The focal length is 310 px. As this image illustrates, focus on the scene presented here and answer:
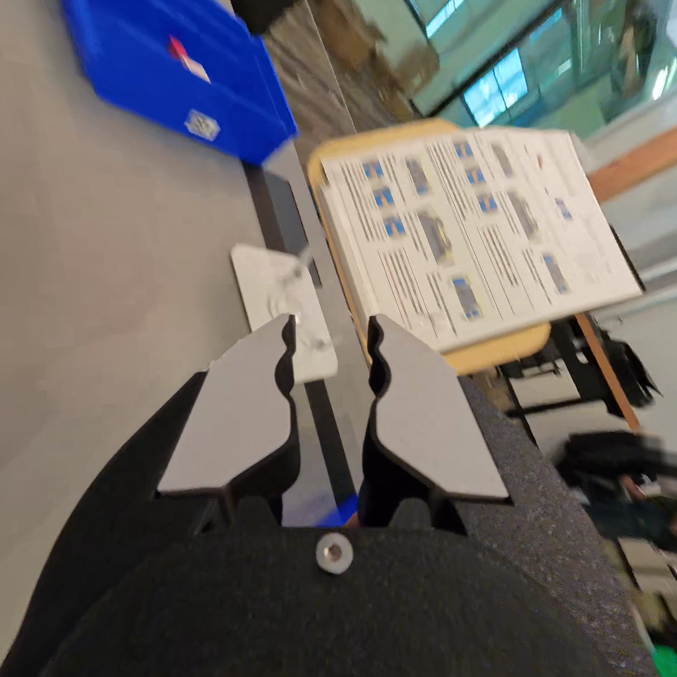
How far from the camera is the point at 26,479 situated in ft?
0.752

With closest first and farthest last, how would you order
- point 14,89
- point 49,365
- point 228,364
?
point 228,364 < point 49,365 < point 14,89

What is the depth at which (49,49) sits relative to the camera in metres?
0.370

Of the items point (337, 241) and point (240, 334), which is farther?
point (240, 334)

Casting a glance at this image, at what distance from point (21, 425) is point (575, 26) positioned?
6.547 m

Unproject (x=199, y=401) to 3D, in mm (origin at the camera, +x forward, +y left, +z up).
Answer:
(81, 37, -17)

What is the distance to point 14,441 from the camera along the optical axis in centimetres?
23.2

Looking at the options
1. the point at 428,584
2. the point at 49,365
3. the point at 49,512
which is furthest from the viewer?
the point at 49,365

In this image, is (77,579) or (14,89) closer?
(77,579)

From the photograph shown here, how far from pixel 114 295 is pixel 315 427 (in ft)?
1.014

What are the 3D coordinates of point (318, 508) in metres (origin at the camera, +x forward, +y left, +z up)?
(0.414, 0.028, -0.233)

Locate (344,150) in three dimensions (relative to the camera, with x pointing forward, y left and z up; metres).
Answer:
(0.419, -0.007, 0.256)

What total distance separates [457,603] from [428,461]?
1.05 inches

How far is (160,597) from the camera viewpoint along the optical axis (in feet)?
0.141

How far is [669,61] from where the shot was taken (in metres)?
3.064

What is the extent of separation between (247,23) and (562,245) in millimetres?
1234

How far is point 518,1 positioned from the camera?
462.9cm

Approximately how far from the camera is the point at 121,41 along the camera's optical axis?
34.0 centimetres

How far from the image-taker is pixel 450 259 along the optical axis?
39.3 centimetres

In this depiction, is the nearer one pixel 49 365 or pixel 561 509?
pixel 561 509

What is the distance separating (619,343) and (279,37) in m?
3.531

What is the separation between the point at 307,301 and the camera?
55.2cm

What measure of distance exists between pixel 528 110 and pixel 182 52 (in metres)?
5.824
